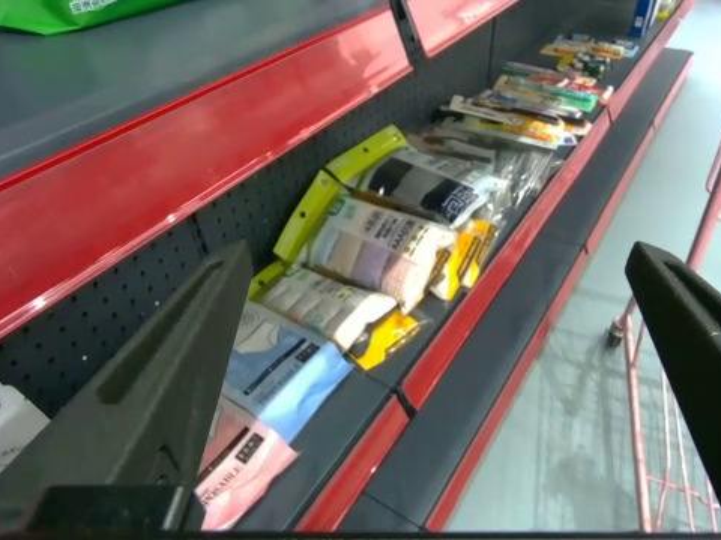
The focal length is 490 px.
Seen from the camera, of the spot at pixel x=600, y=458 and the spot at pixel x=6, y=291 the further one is the spot at pixel x=600, y=458.
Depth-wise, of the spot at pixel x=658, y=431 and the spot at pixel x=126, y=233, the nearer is the spot at pixel x=126, y=233.
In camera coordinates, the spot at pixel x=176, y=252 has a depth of 25.9 in.
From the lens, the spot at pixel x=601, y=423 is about 40.9 in away.
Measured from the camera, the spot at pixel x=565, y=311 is 49.3 in away.
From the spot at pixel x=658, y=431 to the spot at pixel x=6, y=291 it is 46.4 in.
